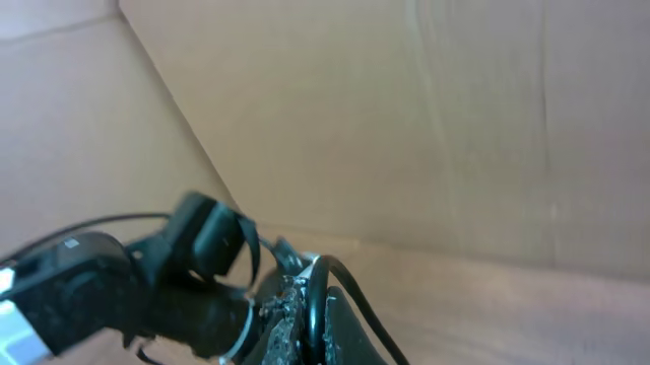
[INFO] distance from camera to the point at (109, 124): 83.9 cm
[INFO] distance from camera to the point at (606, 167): 39.8 cm
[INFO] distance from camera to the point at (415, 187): 58.5 cm
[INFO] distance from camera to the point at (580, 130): 38.8 cm
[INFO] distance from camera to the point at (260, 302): 33.1 cm
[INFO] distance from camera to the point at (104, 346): 81.8 cm
